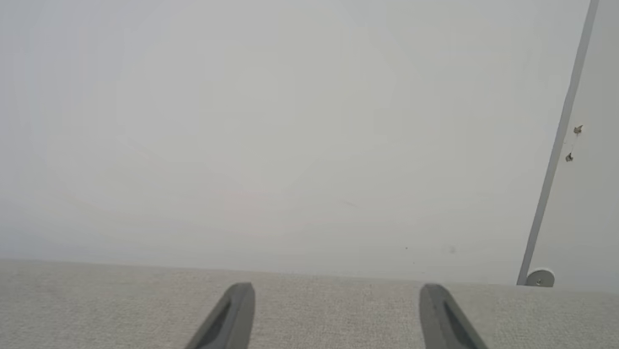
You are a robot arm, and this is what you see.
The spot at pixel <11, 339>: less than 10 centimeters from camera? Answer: No.
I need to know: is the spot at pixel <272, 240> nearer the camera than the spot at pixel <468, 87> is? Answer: No.
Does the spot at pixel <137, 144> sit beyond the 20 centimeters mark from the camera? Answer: Yes.
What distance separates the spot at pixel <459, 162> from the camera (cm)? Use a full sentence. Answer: From the viewpoint of this photo, the spot at pixel <459, 162> is 52.6 centimeters away.
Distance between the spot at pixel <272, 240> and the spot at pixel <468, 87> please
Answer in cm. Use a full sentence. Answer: From the spot at pixel <272, 240> to the spot at pixel <468, 87> it is 32.2 centimeters.
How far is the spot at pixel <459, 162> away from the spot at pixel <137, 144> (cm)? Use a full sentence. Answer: Measured point to point, the spot at pixel <459, 162> and the spot at pixel <137, 144> are 41.5 centimeters apart.
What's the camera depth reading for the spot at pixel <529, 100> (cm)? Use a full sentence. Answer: From the lens, the spot at pixel <529, 100> is about 49.3 centimeters away.
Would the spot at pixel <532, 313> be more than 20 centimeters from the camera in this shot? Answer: Yes.
